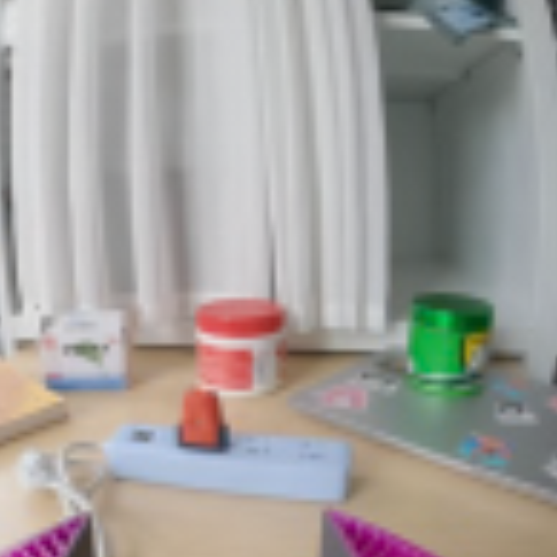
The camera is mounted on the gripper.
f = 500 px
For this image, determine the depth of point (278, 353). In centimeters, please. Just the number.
53.8
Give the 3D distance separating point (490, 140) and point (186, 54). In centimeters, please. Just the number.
53.7
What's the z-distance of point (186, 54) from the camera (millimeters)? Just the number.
607
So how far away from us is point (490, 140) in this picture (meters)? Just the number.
0.814
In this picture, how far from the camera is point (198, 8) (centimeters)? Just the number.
59.6
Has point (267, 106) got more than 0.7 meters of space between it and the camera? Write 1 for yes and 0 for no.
0
